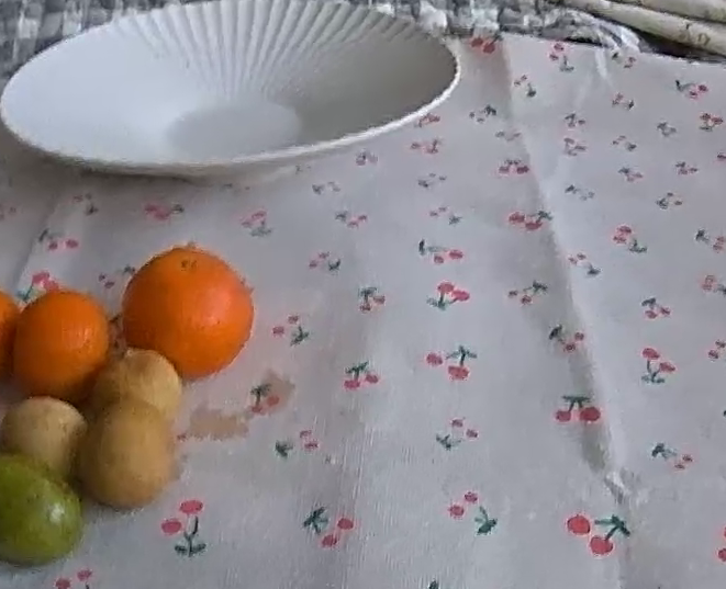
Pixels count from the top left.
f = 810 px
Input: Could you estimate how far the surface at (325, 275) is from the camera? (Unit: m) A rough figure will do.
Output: Around 0.30 m.
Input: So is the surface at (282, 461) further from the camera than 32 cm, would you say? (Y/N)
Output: N.
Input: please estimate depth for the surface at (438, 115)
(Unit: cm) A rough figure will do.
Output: Around 42 cm.
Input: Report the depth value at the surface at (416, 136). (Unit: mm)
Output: Around 402 mm.
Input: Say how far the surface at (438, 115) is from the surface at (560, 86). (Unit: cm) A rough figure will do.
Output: Around 7 cm.
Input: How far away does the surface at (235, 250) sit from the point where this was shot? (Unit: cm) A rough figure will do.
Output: Around 32 cm.
